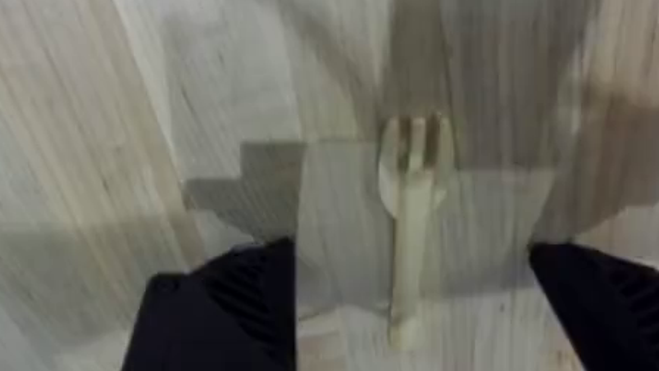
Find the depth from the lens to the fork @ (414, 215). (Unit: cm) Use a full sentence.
The z-distance from the camera to the fork @ (414, 215) is 20.1 cm.
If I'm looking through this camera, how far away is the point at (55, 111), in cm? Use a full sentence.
The distance from the camera to the point at (55, 111) is 16.7 cm.
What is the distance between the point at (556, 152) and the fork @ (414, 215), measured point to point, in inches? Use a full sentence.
Taking depth into account, the point at (556, 152) and the fork @ (414, 215) are 2.1 in apart.
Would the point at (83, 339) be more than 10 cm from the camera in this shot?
yes
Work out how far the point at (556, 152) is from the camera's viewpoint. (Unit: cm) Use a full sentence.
The range from the camera to the point at (556, 152) is 19.0 cm.
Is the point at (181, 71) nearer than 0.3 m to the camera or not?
yes
